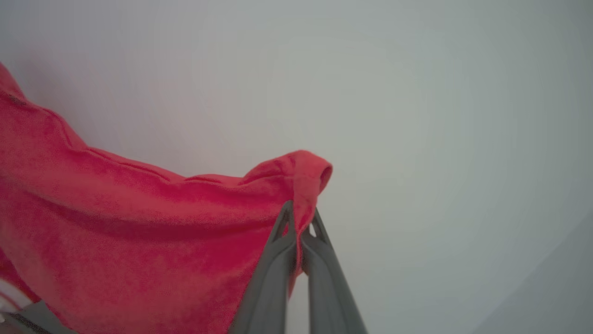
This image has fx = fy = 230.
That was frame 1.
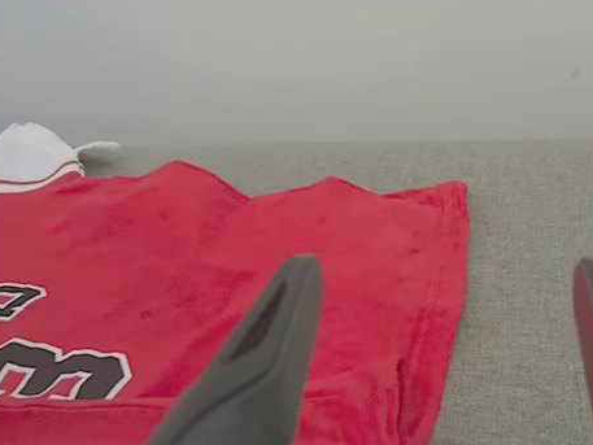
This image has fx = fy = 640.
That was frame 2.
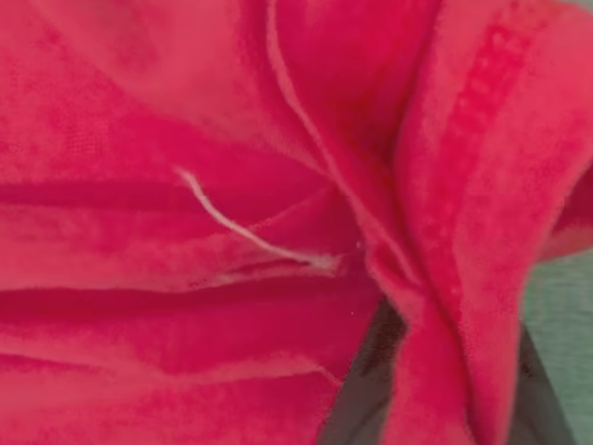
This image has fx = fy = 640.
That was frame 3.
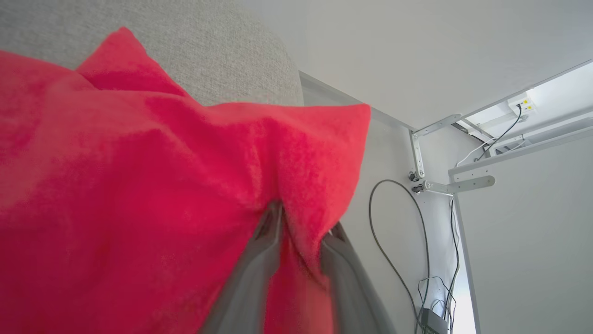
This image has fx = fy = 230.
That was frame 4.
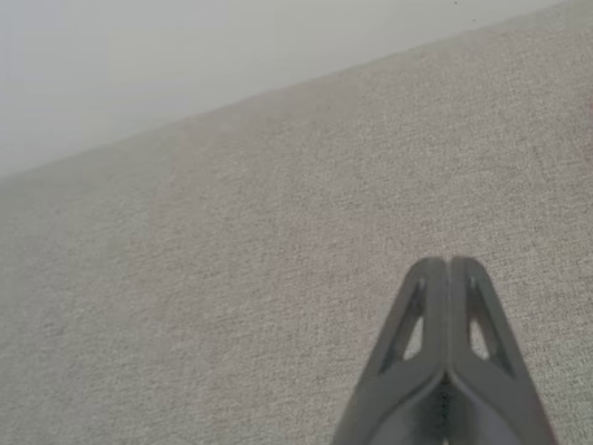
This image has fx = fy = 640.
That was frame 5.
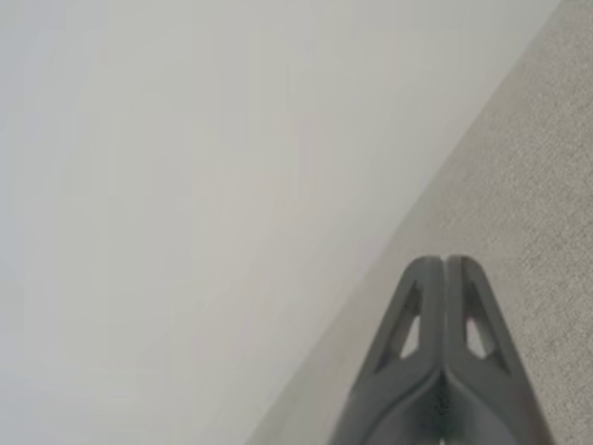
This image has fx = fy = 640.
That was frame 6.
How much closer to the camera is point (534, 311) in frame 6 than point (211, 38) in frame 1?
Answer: 3.1 inches
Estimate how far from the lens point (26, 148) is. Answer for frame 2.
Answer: 20.2 inches
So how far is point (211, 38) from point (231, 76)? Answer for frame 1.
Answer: 2.4 inches
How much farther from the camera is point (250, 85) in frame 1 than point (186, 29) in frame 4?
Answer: 4.9 inches
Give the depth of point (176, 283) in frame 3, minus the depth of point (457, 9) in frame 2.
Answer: -17.1 inches
